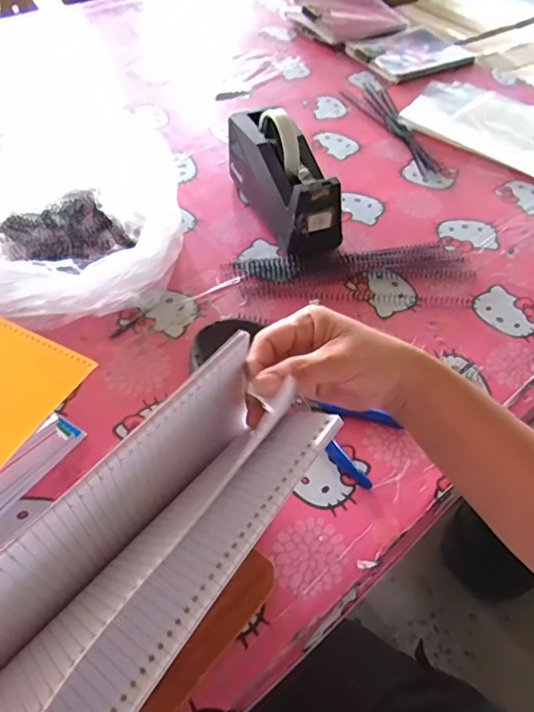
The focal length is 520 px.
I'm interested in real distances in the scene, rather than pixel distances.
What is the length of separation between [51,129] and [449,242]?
2.032 feet

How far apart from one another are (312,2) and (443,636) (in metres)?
1.37

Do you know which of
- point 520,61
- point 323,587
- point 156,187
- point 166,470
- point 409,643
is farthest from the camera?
point 520,61

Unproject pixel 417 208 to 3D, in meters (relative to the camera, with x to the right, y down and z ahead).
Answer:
(0.214, -0.205, 0.751)

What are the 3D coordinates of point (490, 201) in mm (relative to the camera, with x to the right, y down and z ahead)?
(326, -223, 771)

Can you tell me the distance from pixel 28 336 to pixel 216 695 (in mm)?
347

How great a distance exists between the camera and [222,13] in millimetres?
1252

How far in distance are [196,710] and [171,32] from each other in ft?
4.25

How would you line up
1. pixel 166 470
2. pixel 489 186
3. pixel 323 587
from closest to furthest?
pixel 166 470 < pixel 323 587 < pixel 489 186

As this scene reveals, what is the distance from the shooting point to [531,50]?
7.493ft

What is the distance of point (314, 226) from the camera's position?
0.64m

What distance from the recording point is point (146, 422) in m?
0.27

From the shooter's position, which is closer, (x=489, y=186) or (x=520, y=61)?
(x=489, y=186)

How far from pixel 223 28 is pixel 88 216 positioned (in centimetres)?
73.1

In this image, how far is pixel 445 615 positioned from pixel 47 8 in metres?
2.26

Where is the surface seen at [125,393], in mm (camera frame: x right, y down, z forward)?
(-141, 39, 533)

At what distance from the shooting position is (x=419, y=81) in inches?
40.21

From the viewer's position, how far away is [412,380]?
1.127 feet

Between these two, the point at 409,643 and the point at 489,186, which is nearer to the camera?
the point at 489,186

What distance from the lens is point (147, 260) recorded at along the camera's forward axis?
59.7 centimetres

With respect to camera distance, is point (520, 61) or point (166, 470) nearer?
point (166, 470)

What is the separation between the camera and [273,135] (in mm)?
668

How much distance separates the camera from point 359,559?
431mm
